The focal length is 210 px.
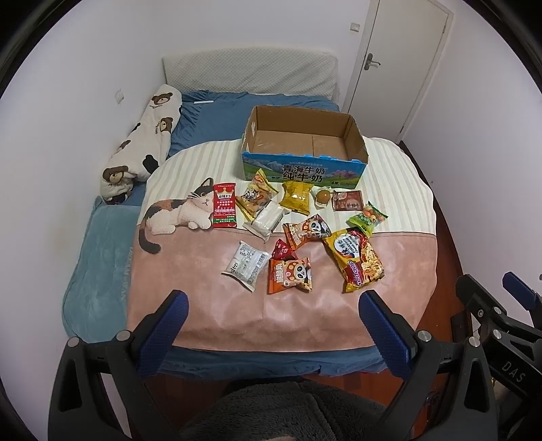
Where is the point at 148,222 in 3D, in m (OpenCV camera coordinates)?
(-0.341, -0.024, 0.499)

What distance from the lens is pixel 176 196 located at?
1.755 ft

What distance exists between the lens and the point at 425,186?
0.583 m

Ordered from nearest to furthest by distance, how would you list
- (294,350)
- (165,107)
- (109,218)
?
(294,350) < (109,218) < (165,107)

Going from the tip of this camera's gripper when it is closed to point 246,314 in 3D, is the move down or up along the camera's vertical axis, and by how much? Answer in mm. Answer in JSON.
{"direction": "down", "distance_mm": 147}

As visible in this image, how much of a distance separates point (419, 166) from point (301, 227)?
2.336 meters

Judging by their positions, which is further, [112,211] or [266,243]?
[112,211]

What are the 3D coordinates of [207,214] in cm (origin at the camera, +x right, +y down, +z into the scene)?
(-16.5, -4.3, 50.8)

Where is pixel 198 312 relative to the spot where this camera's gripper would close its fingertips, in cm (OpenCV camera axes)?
(-16.3, 14.4, 28.4)

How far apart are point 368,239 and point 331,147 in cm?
35.9

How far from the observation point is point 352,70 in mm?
1440

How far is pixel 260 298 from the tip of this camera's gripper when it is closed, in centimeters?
33.4

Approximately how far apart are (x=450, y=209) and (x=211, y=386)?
2.494 meters

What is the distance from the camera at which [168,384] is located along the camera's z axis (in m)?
0.855

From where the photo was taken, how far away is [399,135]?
6.883 feet

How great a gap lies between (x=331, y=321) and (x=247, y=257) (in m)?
0.244

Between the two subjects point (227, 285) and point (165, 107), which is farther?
point (165, 107)

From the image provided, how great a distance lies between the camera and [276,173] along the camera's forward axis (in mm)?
557

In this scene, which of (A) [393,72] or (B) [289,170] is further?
(A) [393,72]

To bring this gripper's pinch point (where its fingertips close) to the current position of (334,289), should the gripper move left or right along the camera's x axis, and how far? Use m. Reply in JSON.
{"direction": "right", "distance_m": 0.144}

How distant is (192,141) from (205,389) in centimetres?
150.0

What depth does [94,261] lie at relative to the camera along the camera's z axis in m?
0.670

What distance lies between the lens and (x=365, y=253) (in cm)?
46.4

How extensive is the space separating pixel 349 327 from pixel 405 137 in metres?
2.650

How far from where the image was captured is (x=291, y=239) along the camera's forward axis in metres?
0.505

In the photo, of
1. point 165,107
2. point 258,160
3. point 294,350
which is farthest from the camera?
point 165,107

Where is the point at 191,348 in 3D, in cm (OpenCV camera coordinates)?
(-19.5, 28.0, 41.7)
